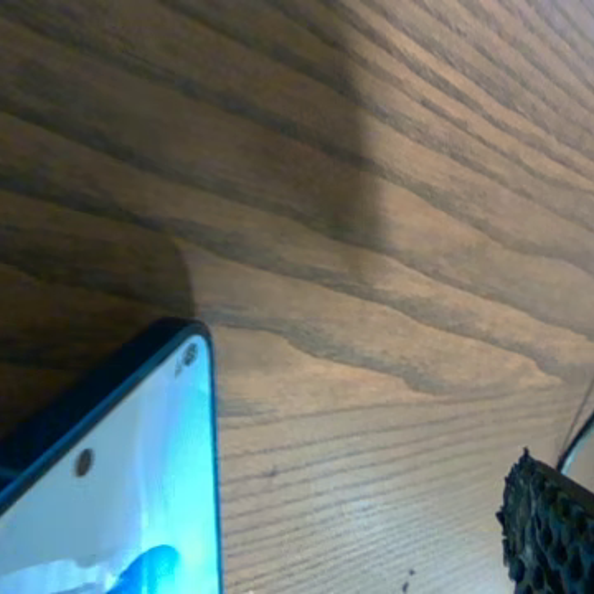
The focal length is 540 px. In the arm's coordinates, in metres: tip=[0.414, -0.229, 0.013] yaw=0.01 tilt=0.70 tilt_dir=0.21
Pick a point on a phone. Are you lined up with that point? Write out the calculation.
Phone: at (76, 512)
Where the gripper would land, going straight down: (228, 445)
Error right in the image ≈ -0.033 m
Error up in the image ≈ 0.007 m, after correcting for the viewing angle (in raw pixels, the point is below the landing spot)
Image right, in the arm's axes = (cos(yaw), sin(yaw)) = (cos(0.01), sin(0.01)) = (1.000, 0.010)
Image up, in the arm's axes = (-sin(yaw), cos(yaw)) = (-0.010, 1.000)
Move = error right · image right + error up · image up = -0.033 · (1.000, 0.010) + 0.007 · (-0.010, 1.000) = (-0.033, 0.007) m
Goal = tip + move = (0.414, -0.229) + (-0.033, 0.007) = (0.381, -0.222) m
Length of the move = √((-0.033)² + 0.007²) = 0.034 m
Lined up (within 0.02 m)? 0.034 ≥ 0.02, so no
